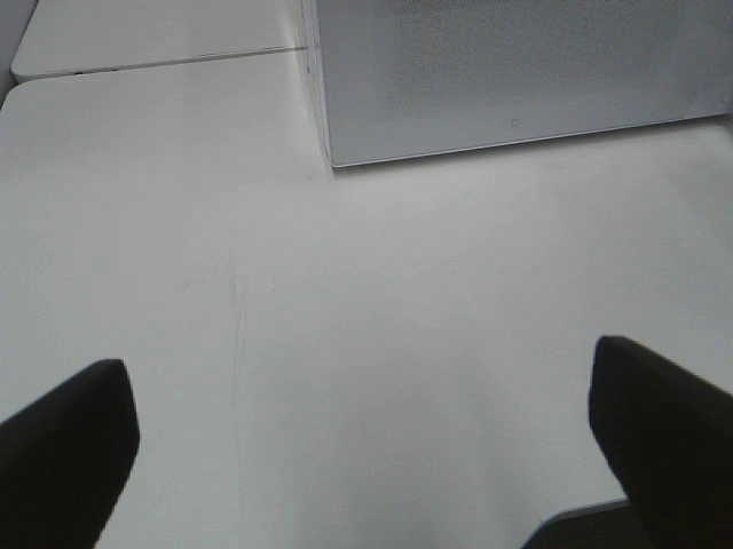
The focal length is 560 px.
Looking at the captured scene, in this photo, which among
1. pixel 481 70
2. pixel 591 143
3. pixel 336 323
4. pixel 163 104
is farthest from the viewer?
pixel 163 104

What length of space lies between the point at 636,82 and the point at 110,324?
492mm

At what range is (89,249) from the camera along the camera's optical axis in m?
0.49

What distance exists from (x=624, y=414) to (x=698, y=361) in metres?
0.35

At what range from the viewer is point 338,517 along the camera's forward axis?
1.114 feet

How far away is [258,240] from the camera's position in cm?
49.1

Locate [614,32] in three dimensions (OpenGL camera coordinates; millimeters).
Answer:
(206, 179, -470)

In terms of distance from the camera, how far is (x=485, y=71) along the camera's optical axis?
1.559 feet

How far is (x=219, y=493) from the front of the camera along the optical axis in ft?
1.15

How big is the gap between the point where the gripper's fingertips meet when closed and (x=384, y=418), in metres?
0.27

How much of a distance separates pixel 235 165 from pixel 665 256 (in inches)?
15.53

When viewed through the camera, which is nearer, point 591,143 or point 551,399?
point 551,399

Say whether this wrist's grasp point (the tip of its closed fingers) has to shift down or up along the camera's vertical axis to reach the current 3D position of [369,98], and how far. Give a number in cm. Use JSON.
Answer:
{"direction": "up", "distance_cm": 15.6}

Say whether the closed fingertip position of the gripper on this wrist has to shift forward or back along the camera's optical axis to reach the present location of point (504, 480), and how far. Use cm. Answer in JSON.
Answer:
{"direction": "forward", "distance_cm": 23.0}

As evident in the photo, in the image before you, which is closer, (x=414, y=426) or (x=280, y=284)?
(x=414, y=426)

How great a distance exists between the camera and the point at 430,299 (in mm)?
444

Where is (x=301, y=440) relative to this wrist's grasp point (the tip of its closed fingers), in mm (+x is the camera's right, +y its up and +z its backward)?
(-41, -94, -251)

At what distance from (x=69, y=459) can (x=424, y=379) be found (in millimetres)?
321

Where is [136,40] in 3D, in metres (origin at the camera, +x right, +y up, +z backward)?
(-0.288, 0.265, -0.723)

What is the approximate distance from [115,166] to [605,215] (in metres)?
0.46

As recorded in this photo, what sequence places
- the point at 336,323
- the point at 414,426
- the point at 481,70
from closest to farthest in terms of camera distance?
the point at 414,426 → the point at 336,323 → the point at 481,70

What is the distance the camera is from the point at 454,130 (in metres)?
0.52

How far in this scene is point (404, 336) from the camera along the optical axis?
16.60 inches

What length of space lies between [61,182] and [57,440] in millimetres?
525

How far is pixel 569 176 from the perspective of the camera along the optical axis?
0.53 meters

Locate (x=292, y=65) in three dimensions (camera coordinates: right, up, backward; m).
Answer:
(-0.085, 0.219, -0.674)

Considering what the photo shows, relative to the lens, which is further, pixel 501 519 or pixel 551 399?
pixel 551 399
